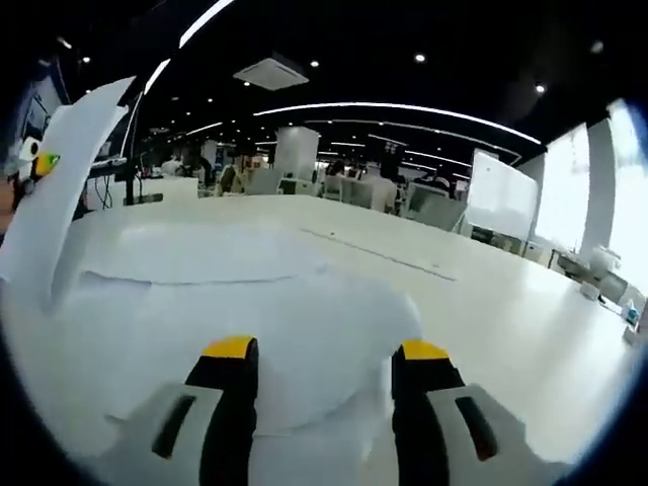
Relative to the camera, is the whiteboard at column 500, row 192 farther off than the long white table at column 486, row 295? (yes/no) yes
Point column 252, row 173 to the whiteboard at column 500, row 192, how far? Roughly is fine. around 111 inches
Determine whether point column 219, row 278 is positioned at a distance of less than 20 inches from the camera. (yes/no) yes
